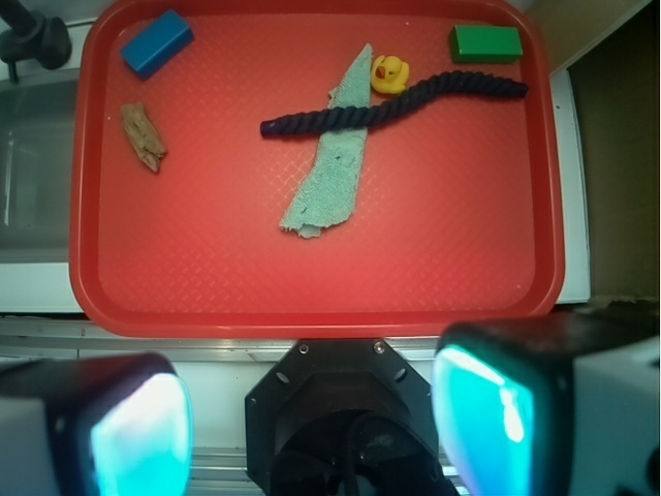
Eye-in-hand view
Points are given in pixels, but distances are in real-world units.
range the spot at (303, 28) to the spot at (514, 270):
28.8cm.
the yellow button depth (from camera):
Yellow button not found.
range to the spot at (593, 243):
30.2cm.
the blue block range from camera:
28.8cm.
